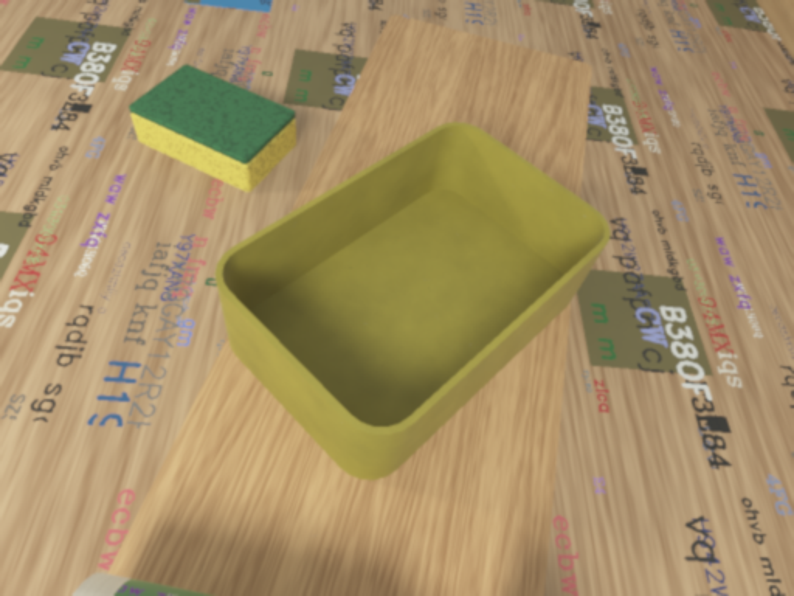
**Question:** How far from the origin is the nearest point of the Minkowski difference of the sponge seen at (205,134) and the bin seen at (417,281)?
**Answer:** 8.4cm.

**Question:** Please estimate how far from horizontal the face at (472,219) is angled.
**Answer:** 0°.

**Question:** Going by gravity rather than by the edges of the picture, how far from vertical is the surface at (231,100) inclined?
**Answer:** 90°.

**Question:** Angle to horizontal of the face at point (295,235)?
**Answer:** 90°.

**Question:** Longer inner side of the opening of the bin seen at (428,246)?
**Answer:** 21.5cm.

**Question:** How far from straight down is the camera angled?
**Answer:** 36°.

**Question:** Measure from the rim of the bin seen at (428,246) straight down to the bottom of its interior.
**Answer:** 6.3cm.

